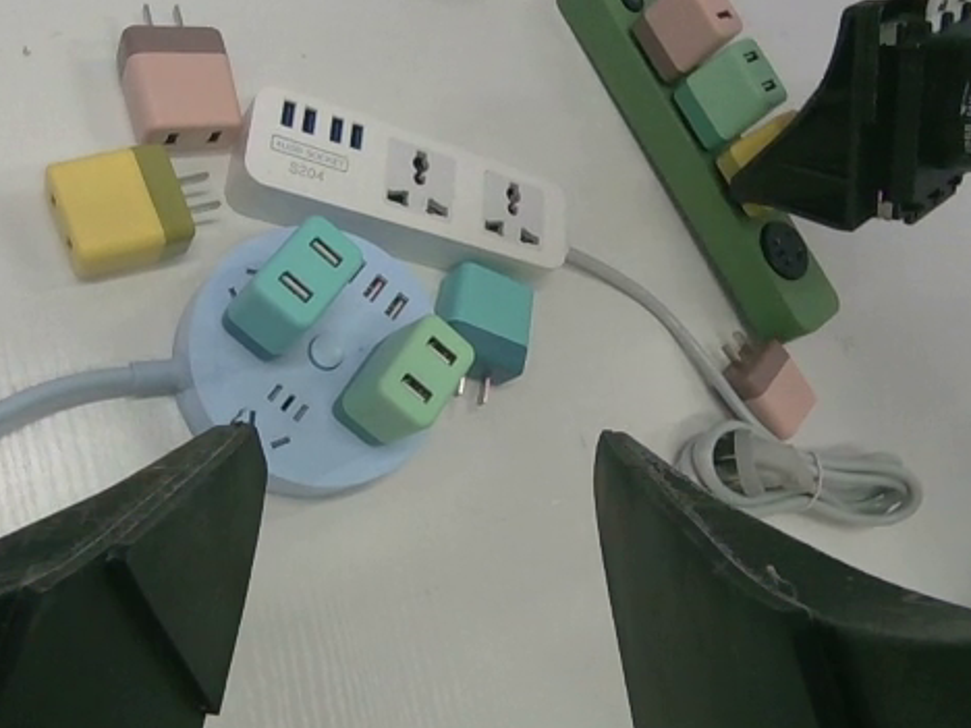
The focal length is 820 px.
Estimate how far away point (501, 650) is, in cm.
35.5
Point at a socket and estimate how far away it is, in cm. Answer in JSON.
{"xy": [411, 193], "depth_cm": 35.8}
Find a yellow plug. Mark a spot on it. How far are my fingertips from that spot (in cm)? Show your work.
Where the fingertips would meet: pixel (426, 440), depth ≈ 15.0 cm
Yellow plug: pixel (121, 208), depth ≈ 30.0 cm
Ahead = object depth - fingertip depth = 30.0 - 15.0 = 15.0 cm
Right of the fingertips ≈ -11.8 cm
Down from the fingertips ≈ -6.9 cm
Total distance = √(ahead² + right² + down²) = √(15.0² + (-11.8)² + (-6.9)²) = 20.3 cm
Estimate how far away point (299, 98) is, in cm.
34.4
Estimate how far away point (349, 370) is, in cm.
32.4
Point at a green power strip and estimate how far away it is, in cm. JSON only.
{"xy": [781, 308], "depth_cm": 45.1}
